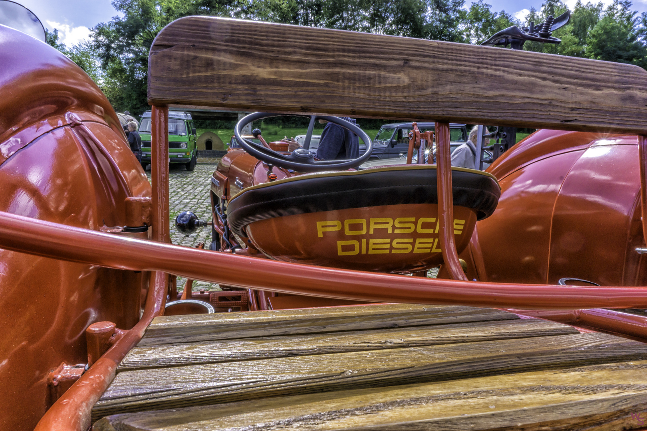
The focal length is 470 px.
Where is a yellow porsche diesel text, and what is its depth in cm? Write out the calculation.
Position in the image: (385, 230)
Edge pixels: (319, 235), (461, 232)
Apparent size = √((461 − 319)² + (235 − 232)²) = 142 px
Physical size ≈ 26.2 cm
Distance = focal length × physical size / apparent size = 470 × 26.2 / 142 = 86.7 cm
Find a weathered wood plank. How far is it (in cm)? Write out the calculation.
Position in the image: (334, 342)
Edge pixels: (120, 364), (573, 329)
Apparent size = √((573 − 120)² + (364 − 329)²) = 454 px
Physical size ≈ 62.4 cm
Distance = focal length × physical size / apparent size = 470 × 62.4 / 454 = 64.6 cm
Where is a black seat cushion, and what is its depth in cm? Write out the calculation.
Position in the image: (359, 192)
Edge pixels: (229, 203), (497, 182)
Apparent size = √((497 − 229)² + (203 − 182)²) = 269 px
Physical size ≈ 48.6 cm
Distance = focal length × physical size / apparent size = 470 × 48.6 / 269 = 84.9 cm
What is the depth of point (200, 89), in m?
0.79
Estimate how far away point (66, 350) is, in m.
0.68
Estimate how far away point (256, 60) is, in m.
0.80
